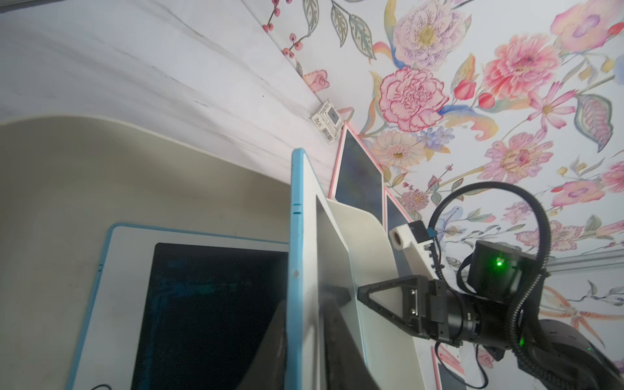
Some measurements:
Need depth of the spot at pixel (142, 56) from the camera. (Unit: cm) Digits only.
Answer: 22.2
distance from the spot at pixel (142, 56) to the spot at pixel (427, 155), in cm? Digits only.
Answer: 60.3
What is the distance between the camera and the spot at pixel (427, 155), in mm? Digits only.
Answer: 581
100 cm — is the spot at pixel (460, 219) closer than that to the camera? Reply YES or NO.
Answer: YES.
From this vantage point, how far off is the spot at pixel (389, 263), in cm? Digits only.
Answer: 32.3
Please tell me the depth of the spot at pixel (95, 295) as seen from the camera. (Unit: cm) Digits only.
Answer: 14.3
